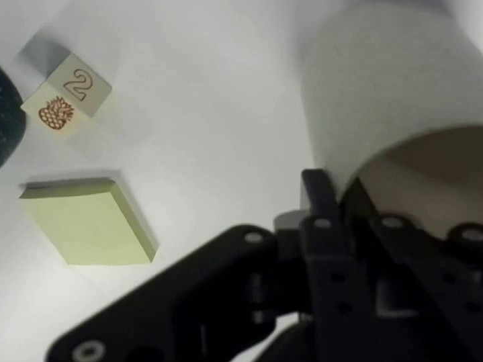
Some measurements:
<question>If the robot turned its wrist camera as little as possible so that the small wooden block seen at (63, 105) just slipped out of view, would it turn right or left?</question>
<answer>right</answer>
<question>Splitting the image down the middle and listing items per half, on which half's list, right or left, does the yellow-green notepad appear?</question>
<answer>left</answer>
